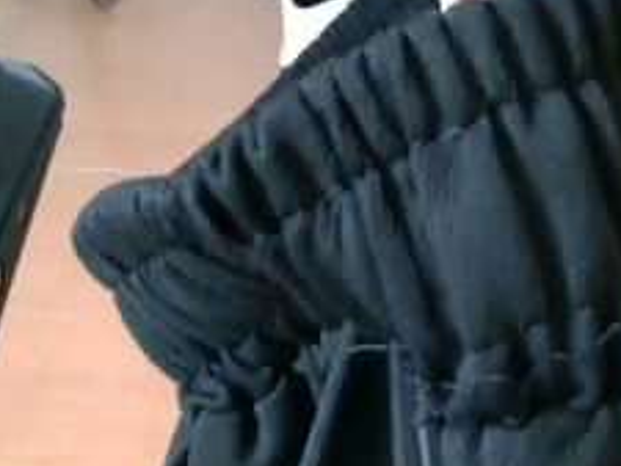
Need to know how much deeper the spot at column 147, row 64 is than the spot at column 64, row 323. (Unit: feet) No need to be exact. Use a full sentence.
=> Relative to the camera, the spot at column 147, row 64 is deeper than the spot at column 64, row 323 by 2 feet.
Does the camera see the spot at column 84, row 114 at a greater distance than the spot at column 125, row 431?
=> yes
How far off is the spot at column 227, row 84 from whoever took this picture? (Unit: feet) No need to be exact. Use a full sentence.
=> The depth of the spot at column 227, row 84 is 7 feet.
How much distance separates the camera from the spot at column 197, row 28? (Unit: feet) No need to be exact. Use a full sentence.
=> Seen from the camera, the spot at column 197, row 28 lies at a depth of 8 feet.
Give the 3D distance separating the spot at column 64, row 323 and the spot at column 147, row 64. (Unit: feet) No need to be exact. Use a full sentence.
=> distance from the spot at column 64, row 323 to the spot at column 147, row 64 is roughly 3 feet
